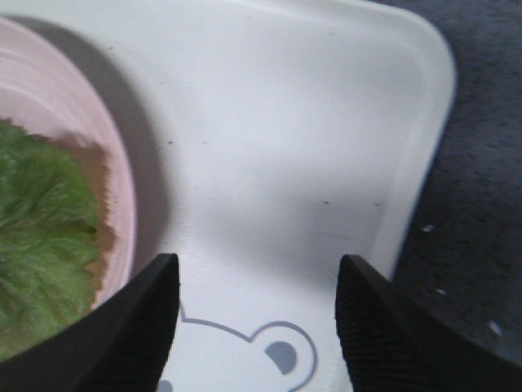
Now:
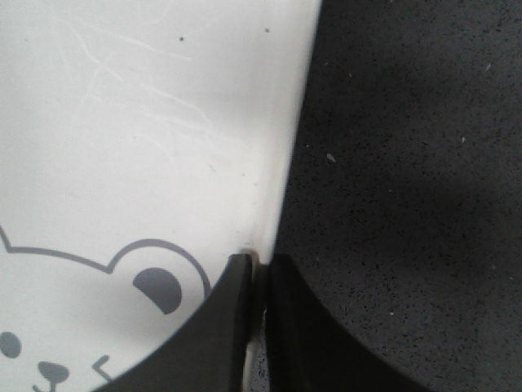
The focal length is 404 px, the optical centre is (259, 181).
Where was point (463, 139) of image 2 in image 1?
out of view
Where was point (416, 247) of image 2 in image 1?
out of view
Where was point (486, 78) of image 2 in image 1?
out of view
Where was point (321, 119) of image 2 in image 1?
[495, 276]
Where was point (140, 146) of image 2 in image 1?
out of view
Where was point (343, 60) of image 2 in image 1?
out of view
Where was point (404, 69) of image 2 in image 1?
out of view
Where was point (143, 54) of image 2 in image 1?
out of view
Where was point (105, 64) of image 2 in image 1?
out of view
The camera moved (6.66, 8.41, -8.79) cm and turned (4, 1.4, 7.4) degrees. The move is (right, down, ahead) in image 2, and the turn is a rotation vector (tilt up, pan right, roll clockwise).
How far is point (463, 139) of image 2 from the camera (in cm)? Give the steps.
Match in image 1: out of view, so can't triangulate
Depth: about 26.5 cm
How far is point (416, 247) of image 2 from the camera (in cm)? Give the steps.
Match in image 1: out of view, so can't triangulate
Depth: about 26.5 cm
